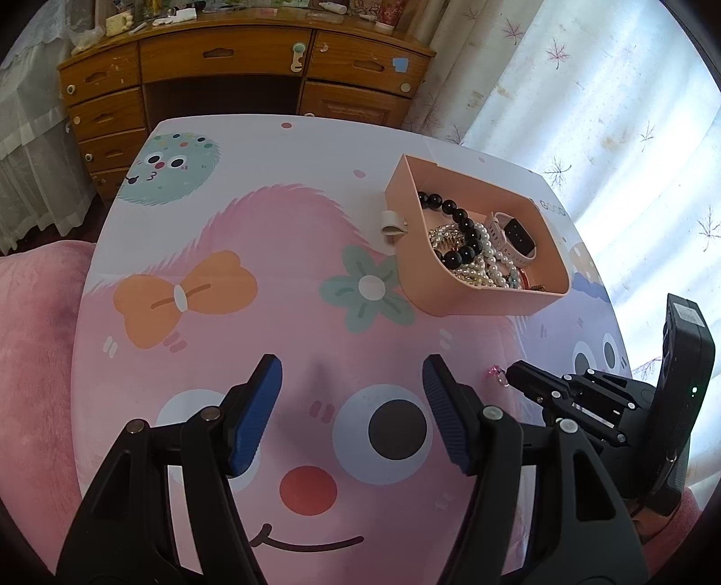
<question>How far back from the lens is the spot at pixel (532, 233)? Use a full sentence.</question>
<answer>In this image, the depth of the spot at pixel (532, 233) is roughly 26.5 cm.</answer>
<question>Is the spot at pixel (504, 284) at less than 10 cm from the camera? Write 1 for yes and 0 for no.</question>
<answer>0</answer>
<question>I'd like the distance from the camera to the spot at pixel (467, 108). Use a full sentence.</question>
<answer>The scene depth at the spot at pixel (467, 108) is 50.7 cm.</answer>
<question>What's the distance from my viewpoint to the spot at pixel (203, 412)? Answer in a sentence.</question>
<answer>The distance from the camera to the spot at pixel (203, 412) comes out to 7.1 cm.</answer>
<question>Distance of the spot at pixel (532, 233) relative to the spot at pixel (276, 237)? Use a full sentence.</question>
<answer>The distance from the spot at pixel (276, 237) to the spot at pixel (532, 233) is 27.0 cm.</answer>
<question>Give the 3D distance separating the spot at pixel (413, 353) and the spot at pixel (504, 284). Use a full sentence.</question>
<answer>The estimated distance from the spot at pixel (504, 284) to the spot at pixel (413, 353) is 10.7 cm.</answer>
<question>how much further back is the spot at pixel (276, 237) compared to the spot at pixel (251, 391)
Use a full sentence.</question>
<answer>The distance from the camera to the spot at pixel (276, 237) exceeds that to the spot at pixel (251, 391) by 11.7 cm.</answer>
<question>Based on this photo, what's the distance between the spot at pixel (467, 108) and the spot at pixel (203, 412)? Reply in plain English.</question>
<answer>Straight-line distance, the spot at pixel (467, 108) to the spot at pixel (203, 412): 69.2 cm.</answer>
